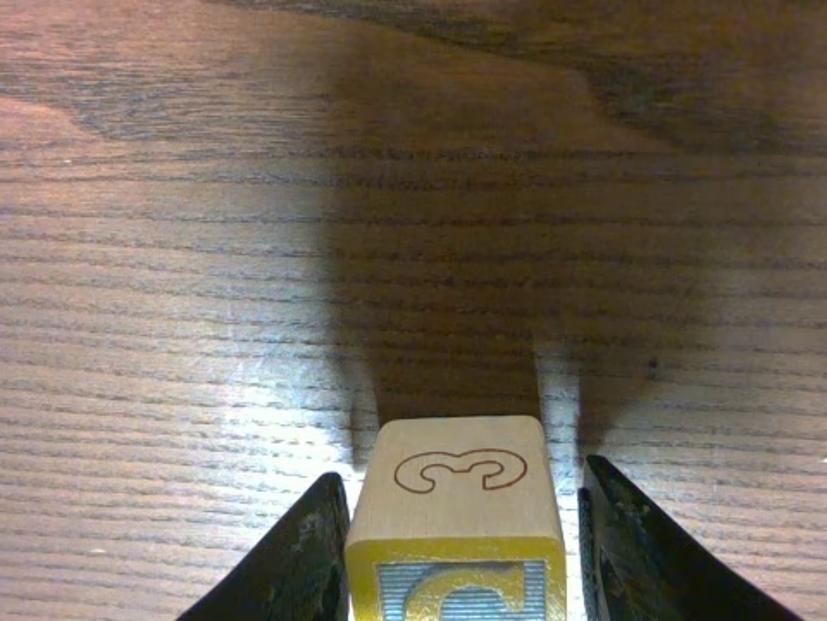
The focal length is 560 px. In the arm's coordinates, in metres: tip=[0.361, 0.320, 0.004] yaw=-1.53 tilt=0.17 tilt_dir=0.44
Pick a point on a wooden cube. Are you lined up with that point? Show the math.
Wooden cube: pixel (455, 501)
Spot straight below the gripper: (448, 513)
Gap right in the image ~ 0.002 m
Gap up in the image ~ 0.012 m
Image right, in the arm's axes = (cos(yaw), sin(yaw)) = (cos(-1.53), sin(-1.53)) = (0.041, -0.999)
Image up, in the arm's axes = (-sin(yaw), cos(yaw)) = (0.999, 0.041)
Move = gap right * image right + gap up * image up = 0.002 * (0.041, -0.999) + 0.012 * (0.999, 0.041) = (0.012, -0.002) m
Target = tip + move = (0.361, 0.320) + (0.012, -0.002) = (0.373, 0.318) m
Length of the move = sqrt(0.012**2 + (-0.002)**2) = 0.012 m
Lined up (within 0.02 m)? 0.012 < 0.02, so yes
